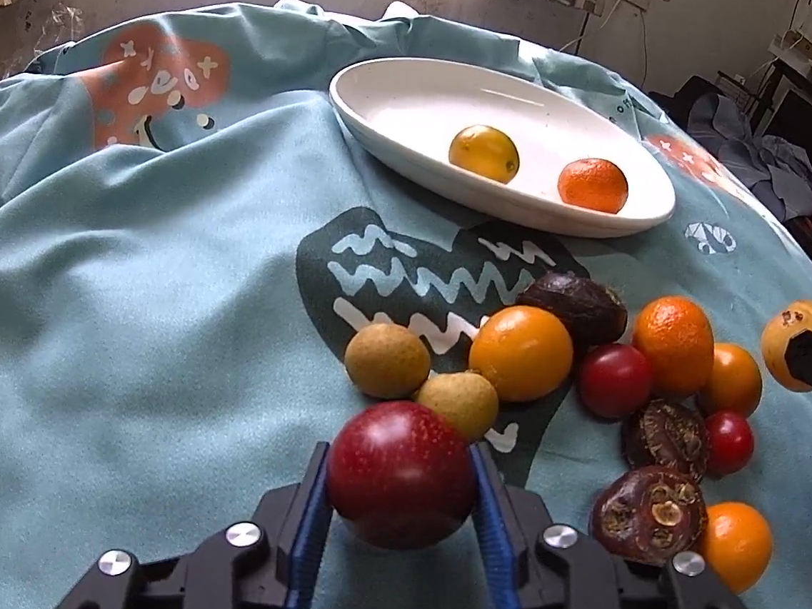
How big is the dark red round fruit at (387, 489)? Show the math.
True span ≈ 3.5 cm
Opposite edges: (351, 526), (451, 426)
Span in pixels = √((451 − 351)² + (526 − 426)²) = 141 px
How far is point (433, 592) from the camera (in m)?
0.12
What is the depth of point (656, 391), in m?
0.17
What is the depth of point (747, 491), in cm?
15.3
